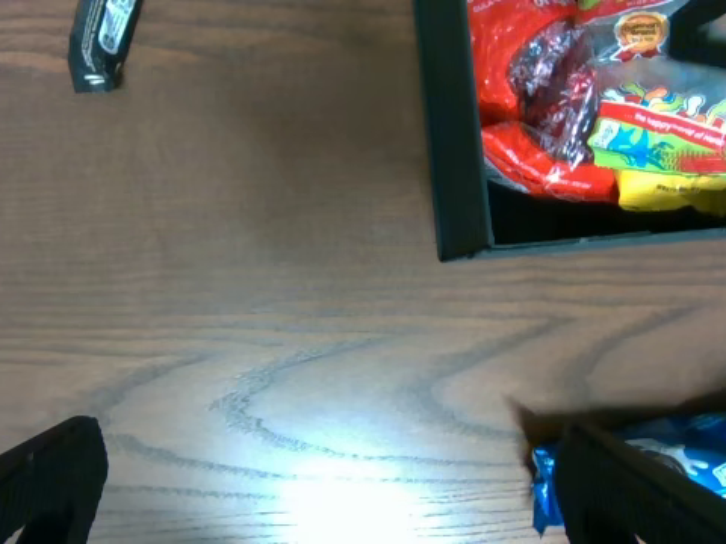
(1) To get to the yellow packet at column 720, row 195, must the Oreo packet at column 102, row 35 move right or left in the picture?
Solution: right
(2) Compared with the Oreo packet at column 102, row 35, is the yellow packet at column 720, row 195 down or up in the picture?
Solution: down
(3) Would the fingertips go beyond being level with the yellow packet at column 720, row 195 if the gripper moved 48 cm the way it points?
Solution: Yes.
